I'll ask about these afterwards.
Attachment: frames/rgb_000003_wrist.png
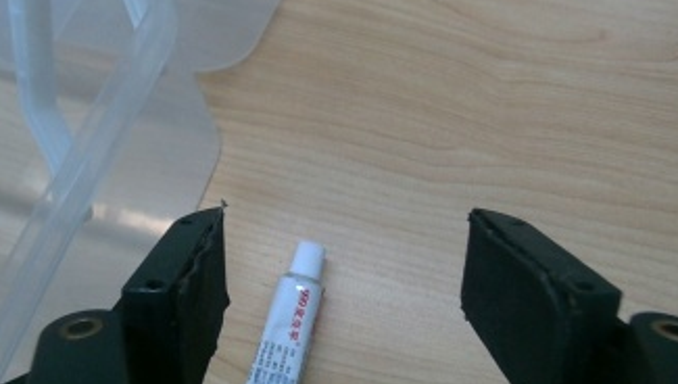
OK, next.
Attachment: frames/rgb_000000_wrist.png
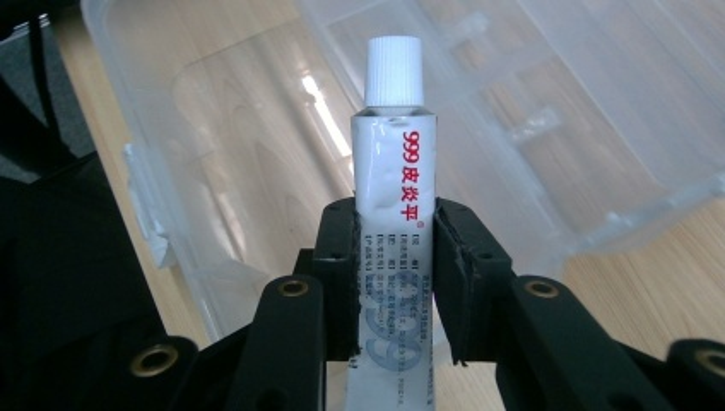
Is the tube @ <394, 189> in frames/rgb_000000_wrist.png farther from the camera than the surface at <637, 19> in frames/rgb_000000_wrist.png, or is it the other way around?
It would be the surface at <637, 19> in frames/rgb_000000_wrist.png.

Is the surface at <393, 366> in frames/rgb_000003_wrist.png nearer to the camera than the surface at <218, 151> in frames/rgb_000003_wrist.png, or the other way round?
That would be the surface at <393, 366> in frames/rgb_000003_wrist.png.

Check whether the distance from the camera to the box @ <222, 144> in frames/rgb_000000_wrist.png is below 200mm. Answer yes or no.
no

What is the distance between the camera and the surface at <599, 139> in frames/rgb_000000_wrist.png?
Depth: 326mm.

